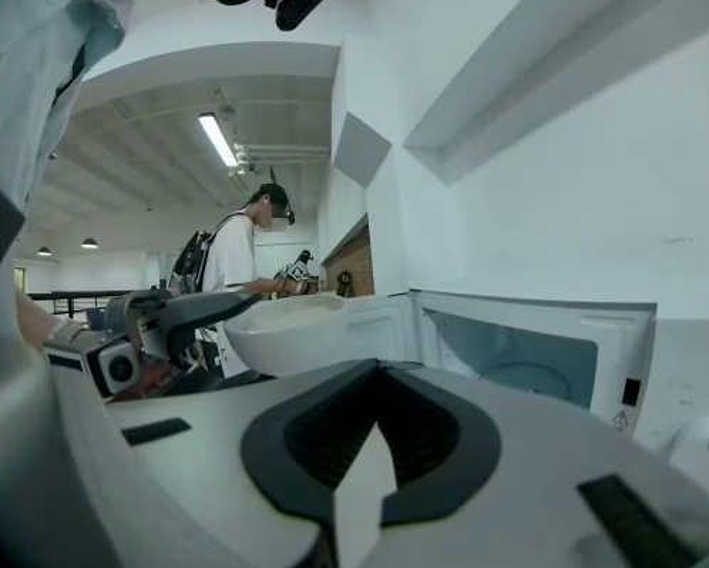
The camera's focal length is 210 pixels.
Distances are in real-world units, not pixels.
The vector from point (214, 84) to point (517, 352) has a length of 296.9 centimeters.
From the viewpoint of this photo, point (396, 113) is 59.4 centimeters away.
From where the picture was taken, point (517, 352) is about 40.9 centimeters away.
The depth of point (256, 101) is 174.3 centimeters.
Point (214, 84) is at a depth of 143.1 centimeters.
